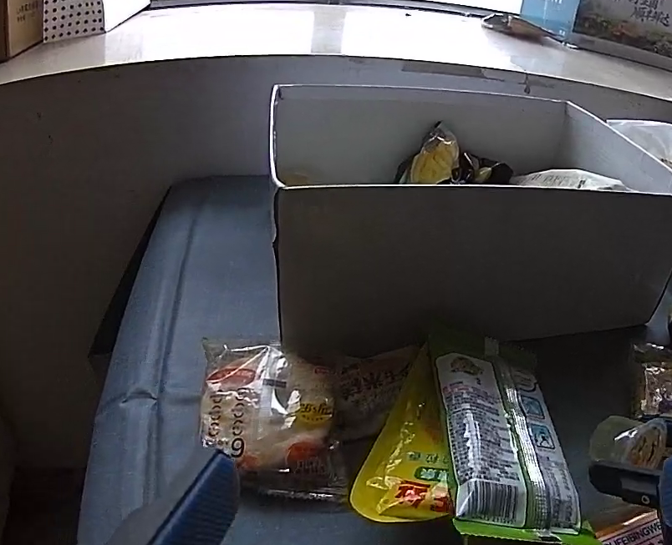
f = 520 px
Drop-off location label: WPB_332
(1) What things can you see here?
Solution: There is a white box with some packets in it, several snack-like packets in front of it on a grey surface, and more boxes on a ledge behind.
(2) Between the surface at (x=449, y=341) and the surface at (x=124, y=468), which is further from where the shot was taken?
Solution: the surface at (x=449, y=341)
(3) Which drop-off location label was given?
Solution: The drop-off location label is WPB_332.
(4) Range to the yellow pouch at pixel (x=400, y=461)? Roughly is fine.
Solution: 24 cm
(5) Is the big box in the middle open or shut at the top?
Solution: The big box is open at the top.
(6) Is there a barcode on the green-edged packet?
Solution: Yes, there is a barcode near the bottom of the green-edged packet.
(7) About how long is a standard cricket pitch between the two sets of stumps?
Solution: About 20 metres (22 yards)
